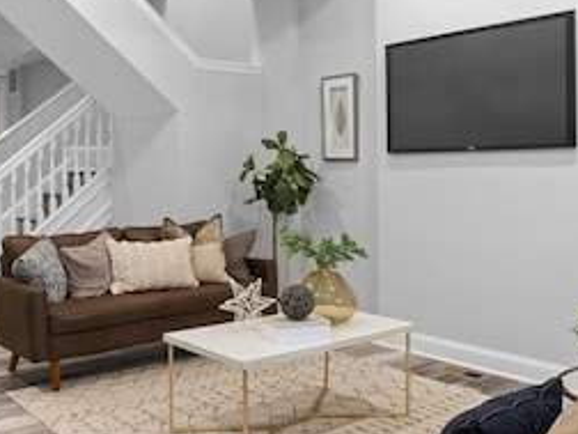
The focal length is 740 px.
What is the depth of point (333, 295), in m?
3.410
